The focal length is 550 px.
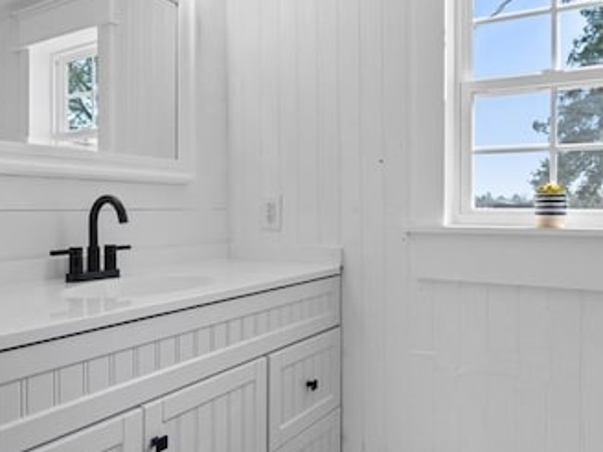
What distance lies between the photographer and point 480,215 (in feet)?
5.85

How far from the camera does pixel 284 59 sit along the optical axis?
2.03 meters

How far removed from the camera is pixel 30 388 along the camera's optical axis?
3.15ft

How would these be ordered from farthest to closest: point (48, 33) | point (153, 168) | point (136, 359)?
point (153, 168) > point (48, 33) > point (136, 359)

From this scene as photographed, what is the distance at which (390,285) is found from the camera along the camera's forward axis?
1849 millimetres

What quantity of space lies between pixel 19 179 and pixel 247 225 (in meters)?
0.86

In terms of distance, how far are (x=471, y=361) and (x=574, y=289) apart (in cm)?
38

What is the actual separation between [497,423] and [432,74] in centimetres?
112

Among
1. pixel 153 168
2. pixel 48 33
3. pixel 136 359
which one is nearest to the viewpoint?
pixel 136 359

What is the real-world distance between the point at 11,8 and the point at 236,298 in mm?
957

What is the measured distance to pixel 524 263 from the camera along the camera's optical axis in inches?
63.2

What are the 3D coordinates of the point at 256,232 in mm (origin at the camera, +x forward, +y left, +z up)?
(2110, 171, -22)

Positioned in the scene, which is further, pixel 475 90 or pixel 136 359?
pixel 475 90

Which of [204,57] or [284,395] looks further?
[204,57]

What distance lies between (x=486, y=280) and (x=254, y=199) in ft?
2.99

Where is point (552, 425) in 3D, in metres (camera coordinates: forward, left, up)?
(1.61, -0.74, -0.58)

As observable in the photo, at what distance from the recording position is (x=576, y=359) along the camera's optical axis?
5.16 ft

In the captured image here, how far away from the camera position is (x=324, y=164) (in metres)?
1.96

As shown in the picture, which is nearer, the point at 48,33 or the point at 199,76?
the point at 48,33

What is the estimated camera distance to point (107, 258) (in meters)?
1.59

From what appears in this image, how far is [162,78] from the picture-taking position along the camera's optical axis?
1.90m

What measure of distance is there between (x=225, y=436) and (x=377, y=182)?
3.08 feet

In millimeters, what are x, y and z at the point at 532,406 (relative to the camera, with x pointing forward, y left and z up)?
(1635, -691, -539)
